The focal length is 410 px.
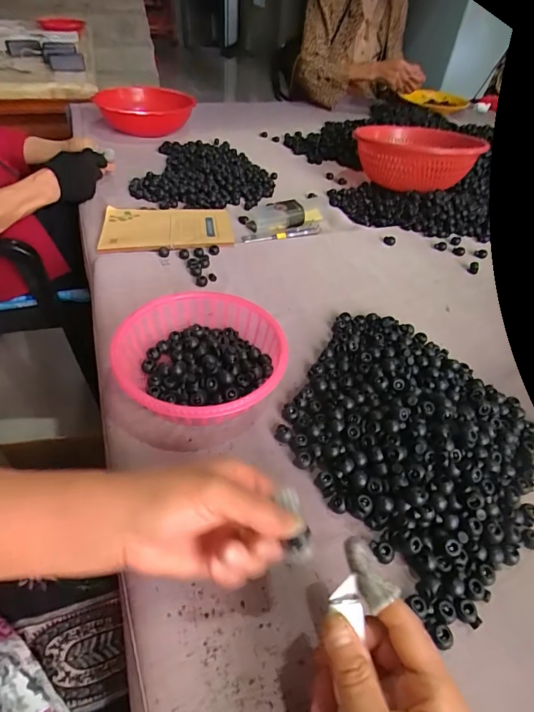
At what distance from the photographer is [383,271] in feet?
2.057

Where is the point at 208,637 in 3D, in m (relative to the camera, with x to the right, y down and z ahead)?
(-0.040, 0.192, 0.277)

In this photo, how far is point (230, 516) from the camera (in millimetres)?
242

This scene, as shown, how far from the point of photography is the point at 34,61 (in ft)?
5.930

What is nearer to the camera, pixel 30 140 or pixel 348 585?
pixel 348 585

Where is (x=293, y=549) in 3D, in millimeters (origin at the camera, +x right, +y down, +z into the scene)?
(16, 117, 245)

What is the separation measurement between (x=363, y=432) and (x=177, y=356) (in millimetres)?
210

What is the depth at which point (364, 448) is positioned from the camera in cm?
37.1

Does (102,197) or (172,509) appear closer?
(172,509)

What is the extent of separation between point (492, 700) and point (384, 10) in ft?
6.059

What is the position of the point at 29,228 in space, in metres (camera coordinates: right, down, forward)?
(-0.446, -0.239, 0.764)

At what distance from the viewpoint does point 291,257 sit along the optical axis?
2.141 feet

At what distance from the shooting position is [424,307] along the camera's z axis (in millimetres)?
578

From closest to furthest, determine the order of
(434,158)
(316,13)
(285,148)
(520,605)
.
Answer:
(520,605) → (434,158) → (285,148) → (316,13)

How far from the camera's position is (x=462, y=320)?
0.576 meters

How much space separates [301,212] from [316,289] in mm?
227

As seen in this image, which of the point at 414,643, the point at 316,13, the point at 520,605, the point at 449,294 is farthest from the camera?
the point at 316,13

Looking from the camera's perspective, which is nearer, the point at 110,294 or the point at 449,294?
the point at 110,294

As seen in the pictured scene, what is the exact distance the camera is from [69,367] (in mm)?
1508

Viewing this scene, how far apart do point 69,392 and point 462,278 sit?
1.417 m

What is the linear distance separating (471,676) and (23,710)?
0.314m

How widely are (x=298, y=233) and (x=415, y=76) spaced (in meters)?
1.046

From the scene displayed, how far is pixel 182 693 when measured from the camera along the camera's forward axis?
0.256m
